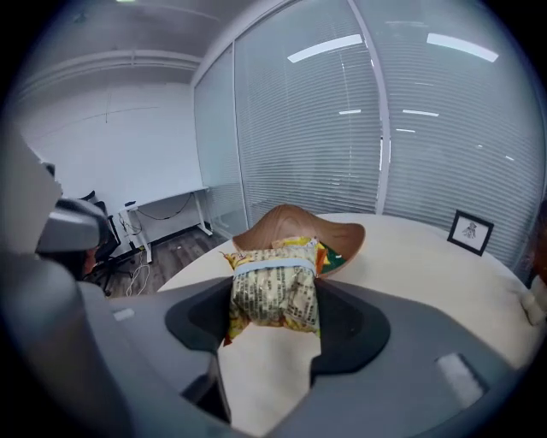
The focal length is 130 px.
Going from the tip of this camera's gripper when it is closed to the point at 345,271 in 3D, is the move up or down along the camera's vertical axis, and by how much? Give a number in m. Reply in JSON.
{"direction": "down", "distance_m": 0.062}

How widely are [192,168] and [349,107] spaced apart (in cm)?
205.6

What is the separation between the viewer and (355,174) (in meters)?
0.582

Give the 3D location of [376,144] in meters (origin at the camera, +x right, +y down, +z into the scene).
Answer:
(0.469, -0.338, 0.468)

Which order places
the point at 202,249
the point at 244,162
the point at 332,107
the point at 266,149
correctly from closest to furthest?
the point at 332,107
the point at 266,149
the point at 244,162
the point at 202,249

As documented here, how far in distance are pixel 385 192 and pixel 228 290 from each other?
2.325 feet

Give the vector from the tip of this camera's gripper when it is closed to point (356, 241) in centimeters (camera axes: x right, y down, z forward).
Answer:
(14.6, -0.9, 9.3)

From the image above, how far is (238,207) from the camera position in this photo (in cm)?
134.4

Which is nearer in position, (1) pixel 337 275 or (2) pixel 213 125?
(1) pixel 337 275

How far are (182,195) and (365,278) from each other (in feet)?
7.467

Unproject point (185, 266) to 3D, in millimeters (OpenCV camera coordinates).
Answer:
(-1042, 574, 1244)

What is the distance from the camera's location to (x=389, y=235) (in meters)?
0.338

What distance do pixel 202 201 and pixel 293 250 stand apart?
7.418ft

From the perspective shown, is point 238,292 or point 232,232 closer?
point 238,292

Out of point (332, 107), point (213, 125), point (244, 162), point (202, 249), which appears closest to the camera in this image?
point (332, 107)

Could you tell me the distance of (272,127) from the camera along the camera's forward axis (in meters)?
0.798

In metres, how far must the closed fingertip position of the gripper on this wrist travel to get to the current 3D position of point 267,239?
0.215

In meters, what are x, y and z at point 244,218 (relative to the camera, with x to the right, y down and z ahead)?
(-0.341, 0.024, 1.345)

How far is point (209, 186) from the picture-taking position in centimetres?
168.1

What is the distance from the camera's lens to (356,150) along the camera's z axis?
1.769 ft

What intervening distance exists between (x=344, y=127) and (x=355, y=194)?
1.147 feet

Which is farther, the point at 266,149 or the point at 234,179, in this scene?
the point at 234,179

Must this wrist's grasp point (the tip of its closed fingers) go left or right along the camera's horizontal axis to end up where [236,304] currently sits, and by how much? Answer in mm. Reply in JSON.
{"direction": "left", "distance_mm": 20}

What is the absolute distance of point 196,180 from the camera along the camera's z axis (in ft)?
5.833

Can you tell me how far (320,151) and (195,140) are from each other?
6.410ft

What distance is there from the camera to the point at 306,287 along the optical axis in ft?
0.236

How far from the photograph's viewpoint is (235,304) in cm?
7.6
